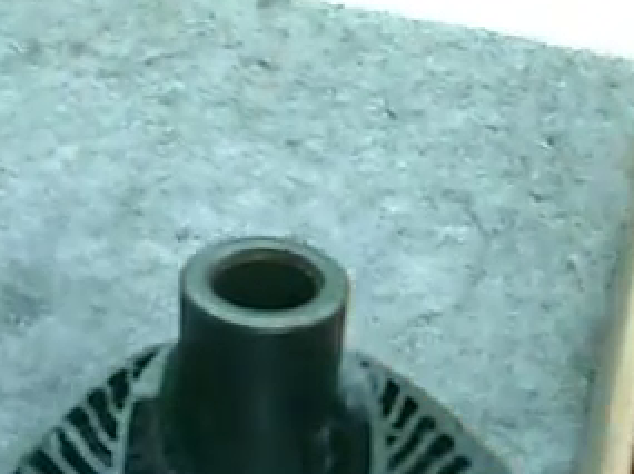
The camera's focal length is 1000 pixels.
Operator: Say the depth of point (x=592, y=319).
[a] 131 millimeters
[b] 243 millimeters
Robot: [b] 243 millimeters
Operator: What distance is there between point (x=548, y=79) and point (x=132, y=426)?
[a] 221 millimeters
[b] 336 millimeters
[c] 511 millimeters
Robot: [a] 221 millimeters
Operator: From the camera's point of view, which is nearer: point (x=548, y=79) or point (x=132, y=426)?
[a] point (x=132, y=426)
[b] point (x=548, y=79)
Robot: [a] point (x=132, y=426)
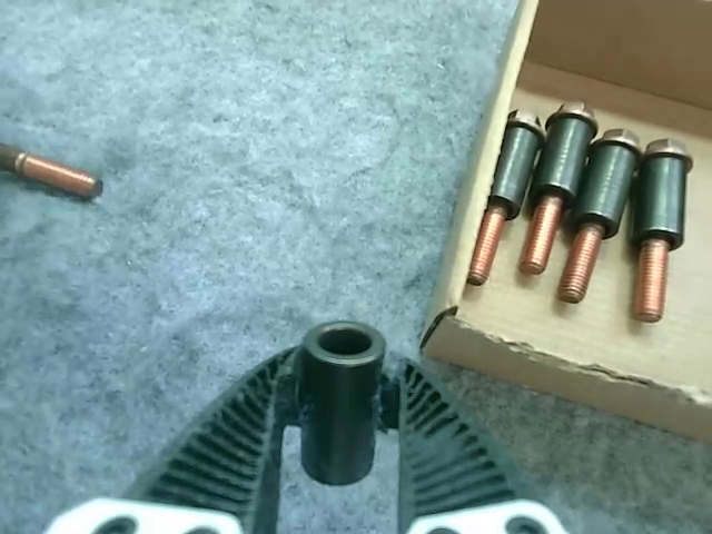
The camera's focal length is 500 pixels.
Operator: Say the depth of point (x=27, y=126).
[a] 207 millimeters
[b] 469 millimeters
[c] 312 millimeters
[d] 138 millimeters
Robot: [a] 207 millimeters
Operator: What distance is there between point (x=572, y=372) and point (x=566, y=96)?
[a] 145 millimeters
[b] 95 millimeters
Robot: [a] 145 millimeters
Operator: From the camera's point of view, which is nearer: point (x=566, y=96) or point (x=485, y=118)?
[a] point (x=485, y=118)
[b] point (x=566, y=96)
Robot: [a] point (x=485, y=118)
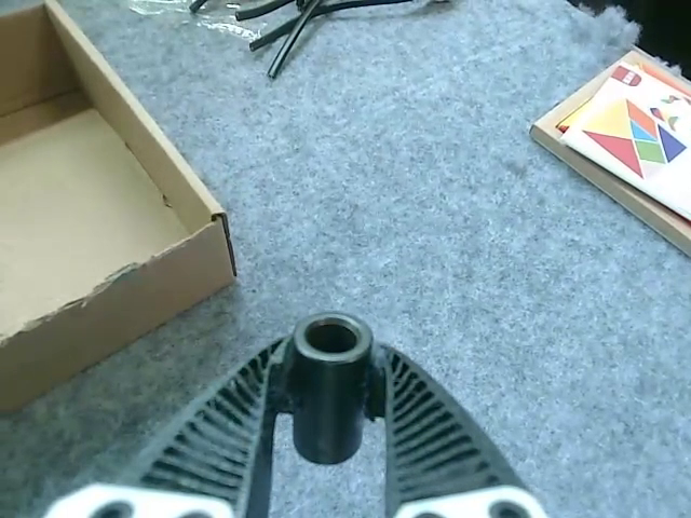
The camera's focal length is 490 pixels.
Operator: Say the depth of point (x=82, y=66).
[a] 465 millimeters
[b] 230 millimeters
Robot: [b] 230 millimeters
Operator: What distance is there between point (x=3, y=287) and point (x=393, y=387)?
[a] 184 millimeters
[b] 597 millimeters
[c] 332 millimeters
[d] 1074 millimeters
Robot: [a] 184 millimeters
Operator: From the camera's point of view, which is nearer: point (x=86, y=65) or point (x=409, y=398)?
[a] point (x=409, y=398)
[b] point (x=86, y=65)
Robot: [a] point (x=409, y=398)
